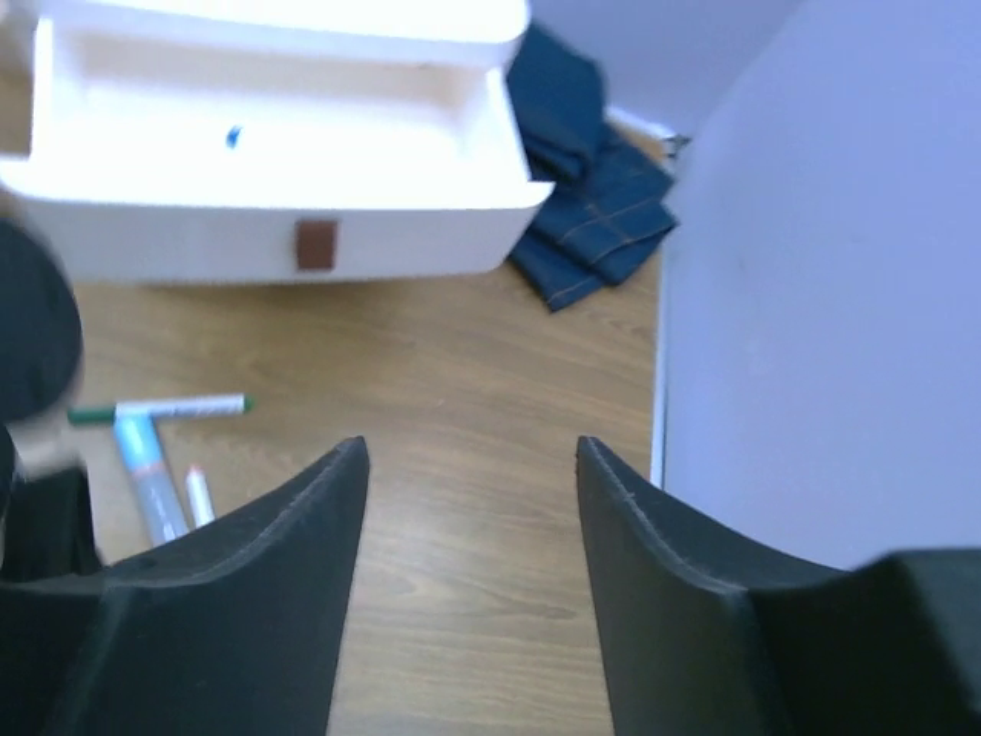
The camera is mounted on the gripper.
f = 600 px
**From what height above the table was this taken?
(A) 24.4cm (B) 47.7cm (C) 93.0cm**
(B)

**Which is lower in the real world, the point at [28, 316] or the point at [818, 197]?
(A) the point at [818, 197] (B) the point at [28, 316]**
(A)

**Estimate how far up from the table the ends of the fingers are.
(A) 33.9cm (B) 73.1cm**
(A)

